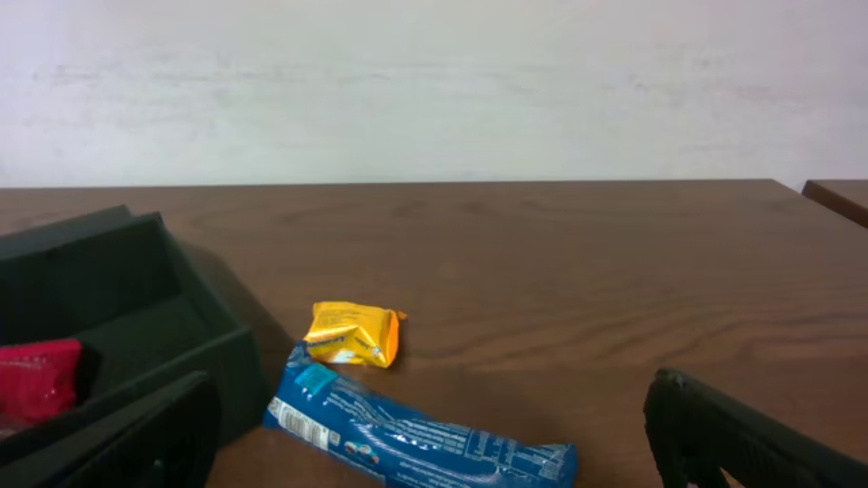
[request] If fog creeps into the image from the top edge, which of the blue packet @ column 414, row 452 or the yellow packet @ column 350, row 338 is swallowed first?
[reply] The yellow packet.
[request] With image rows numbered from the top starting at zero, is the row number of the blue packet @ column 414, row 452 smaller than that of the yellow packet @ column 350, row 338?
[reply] No.
